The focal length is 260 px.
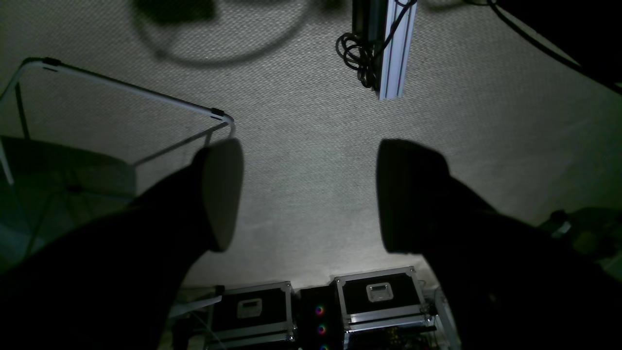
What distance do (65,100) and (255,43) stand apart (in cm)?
39.9

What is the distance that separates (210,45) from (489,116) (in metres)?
0.668

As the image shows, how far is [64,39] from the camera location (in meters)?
0.444

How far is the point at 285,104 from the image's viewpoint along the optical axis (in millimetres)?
584

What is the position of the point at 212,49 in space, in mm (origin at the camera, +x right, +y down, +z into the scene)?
(-190, -235, 483)

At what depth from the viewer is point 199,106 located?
55.7 cm

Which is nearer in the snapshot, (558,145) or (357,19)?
(357,19)

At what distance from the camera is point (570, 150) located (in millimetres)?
799

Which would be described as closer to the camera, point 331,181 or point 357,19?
point 357,19

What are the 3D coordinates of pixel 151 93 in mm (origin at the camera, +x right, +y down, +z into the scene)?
(-331, -169, 527)

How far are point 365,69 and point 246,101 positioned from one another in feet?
0.842

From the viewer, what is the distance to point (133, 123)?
569 mm

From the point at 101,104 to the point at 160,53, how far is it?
0.177 meters

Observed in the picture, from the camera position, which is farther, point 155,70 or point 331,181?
point 331,181

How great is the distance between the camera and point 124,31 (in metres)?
0.447

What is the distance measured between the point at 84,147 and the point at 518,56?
0.979m

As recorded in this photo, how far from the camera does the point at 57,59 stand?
1.524 feet

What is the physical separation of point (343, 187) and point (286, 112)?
0.313 metres

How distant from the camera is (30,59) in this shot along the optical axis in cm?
45.8

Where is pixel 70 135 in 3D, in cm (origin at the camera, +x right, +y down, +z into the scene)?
(-54.3, -9.3, 57.5)

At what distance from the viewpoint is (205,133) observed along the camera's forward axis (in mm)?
604
